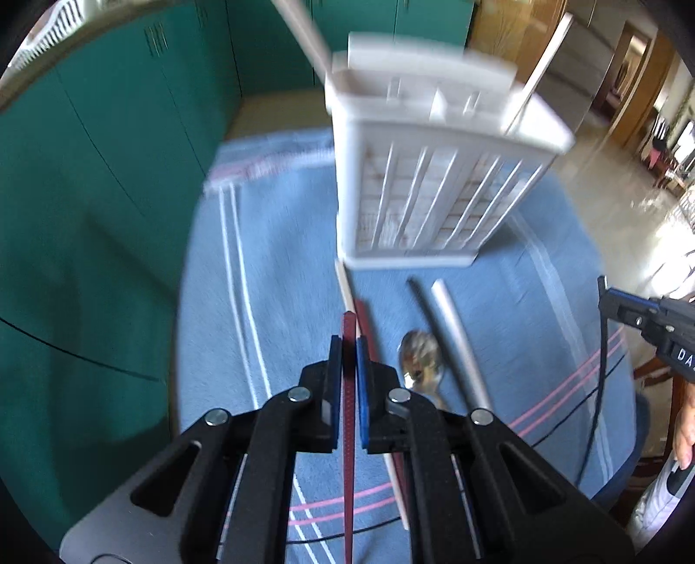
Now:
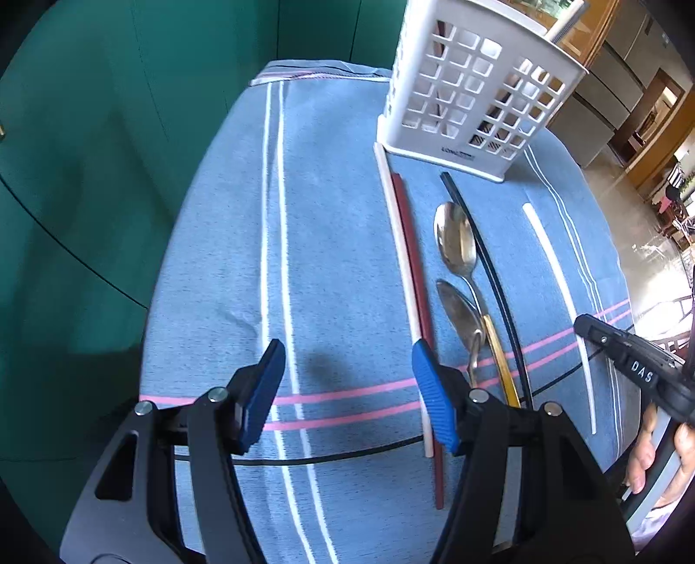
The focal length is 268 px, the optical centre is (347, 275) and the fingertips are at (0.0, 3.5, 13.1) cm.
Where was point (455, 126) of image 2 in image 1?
[414, 233]
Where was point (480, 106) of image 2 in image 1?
[441, 207]
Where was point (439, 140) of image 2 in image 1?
[399, 249]
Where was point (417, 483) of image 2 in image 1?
[402, 544]
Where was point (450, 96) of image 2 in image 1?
[403, 207]
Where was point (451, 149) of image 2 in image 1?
[415, 250]
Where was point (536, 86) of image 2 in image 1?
[509, 171]
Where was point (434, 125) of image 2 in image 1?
[391, 237]
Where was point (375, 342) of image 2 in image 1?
[355, 464]
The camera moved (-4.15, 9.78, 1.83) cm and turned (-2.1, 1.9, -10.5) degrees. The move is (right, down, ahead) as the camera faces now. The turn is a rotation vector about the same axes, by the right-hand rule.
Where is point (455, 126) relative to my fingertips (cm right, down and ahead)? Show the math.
Match in image 1: (414, 233)
Lens distortion: too large to triangulate
Depth ≈ 19.1 cm
Right of the camera ≈ 9.3 cm
Down from the camera ≈ -12.8 cm
From the fingertips = (right, down, depth) − fingertips = (9.3, -12.8, 19.1) − (0.0, 3.5, 13.1) = (9.3, -16.3, 6.0) cm
Between the fingers? no
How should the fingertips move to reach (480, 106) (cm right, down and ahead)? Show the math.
Match in image 1: (441, 207)
Lens distortion: too large to triangulate
Depth ≈ 16.4 cm
Right of the camera ≈ 10.7 cm
Down from the camera ≈ -13.6 cm
From the fingertips = (right, down, depth) − fingertips = (10.7, -13.6, 16.4) − (0.0, 3.5, 13.1) = (10.7, -17.1, 3.3) cm
Between the fingers? no
